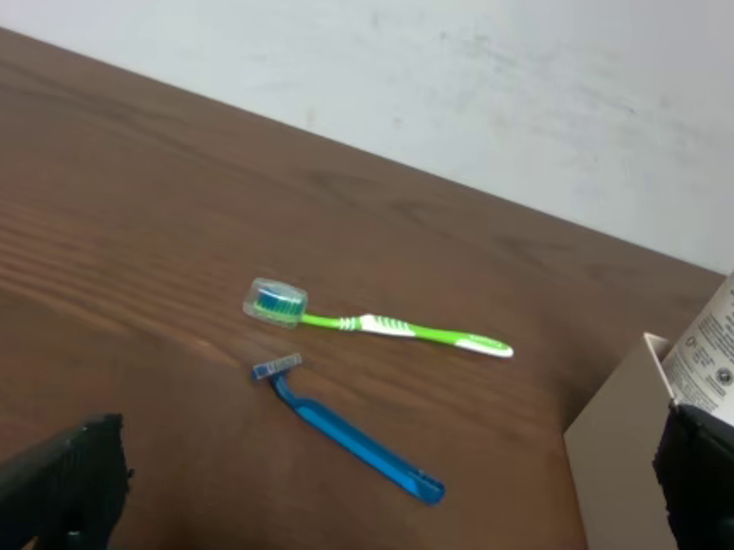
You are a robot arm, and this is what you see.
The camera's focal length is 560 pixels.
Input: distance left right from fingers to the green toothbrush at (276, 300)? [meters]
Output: 0.064 m left
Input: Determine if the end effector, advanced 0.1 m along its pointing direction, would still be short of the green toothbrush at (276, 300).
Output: yep
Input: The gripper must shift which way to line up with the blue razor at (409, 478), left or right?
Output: right
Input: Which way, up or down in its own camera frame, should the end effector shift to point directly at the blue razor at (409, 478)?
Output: down
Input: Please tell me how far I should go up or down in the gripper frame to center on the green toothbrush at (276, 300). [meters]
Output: 0.111 m down
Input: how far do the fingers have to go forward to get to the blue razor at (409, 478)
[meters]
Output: about 0.129 m
